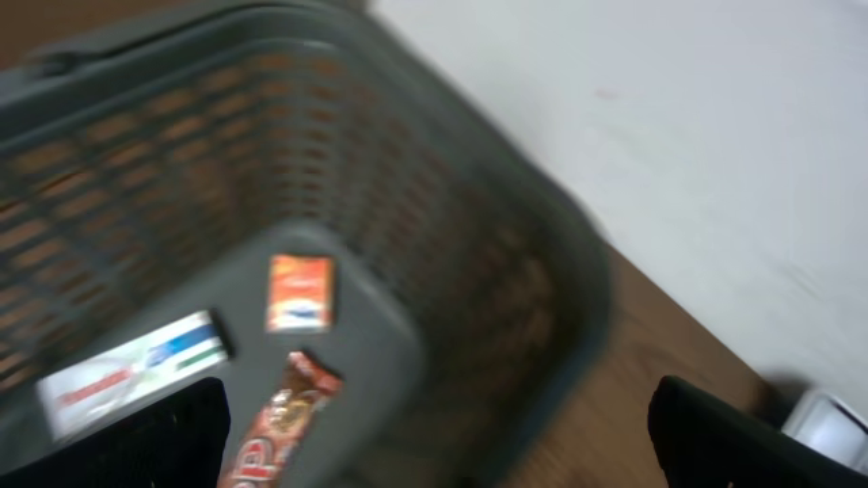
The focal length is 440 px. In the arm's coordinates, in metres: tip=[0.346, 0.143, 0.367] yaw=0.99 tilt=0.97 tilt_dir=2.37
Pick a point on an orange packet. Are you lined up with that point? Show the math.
Orange packet: pixel (300, 300)
Spot straight below the gripper: (330, 458)
Error right in the image ≈ -0.046 m
Error up in the image ≈ 0.136 m
Image right, in the arm's axes = (cos(yaw), sin(yaw)) = (cos(0.99), sin(0.99)) = (0.549, 0.836)
Image up, in the arm's axes = (-sin(yaw), cos(yaw)) = (-0.836, 0.549)
Move = error right × image right + error up × image up = -0.046 × (0.549, 0.836) + 0.136 × (-0.836, 0.549) = (-0.139, 0.036) m
New position = tip + move = (0.346, 0.143) + (-0.139, 0.036) = (0.207, 0.179) m
Length of the move = √((-0.139)² + 0.036²) = 0.144 m
Lined up (within 0.02 m)? 0.144 ≥ 0.02, so no
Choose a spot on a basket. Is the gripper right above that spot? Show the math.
Basket: pixel (231, 133)
Spot straight below the gripper: (330, 458)
Error right in the image ≈ -0.109 m
Error up in the image ≈ 0.212 m
Image right, in the arm's axes = (cos(yaw), sin(yaw)) = (cos(0.99), sin(0.99)) = (0.549, 0.836)
Image up, in the arm's axes = (-sin(yaw), cos(yaw)) = (-0.836, 0.549)
Move = error right × image right + error up × image up = -0.109 × (0.549, 0.836) + 0.212 × (-0.836, 0.549) = (-0.237, 0.025) m
New position = tip + move = (0.346, 0.143) + (-0.237, 0.025) = (0.109, 0.168) m
Length of the move = √((-0.237)² + 0.025²) = 0.238 m
Lined up (within 0.02 m)? 0.238 ≥ 0.02, so no
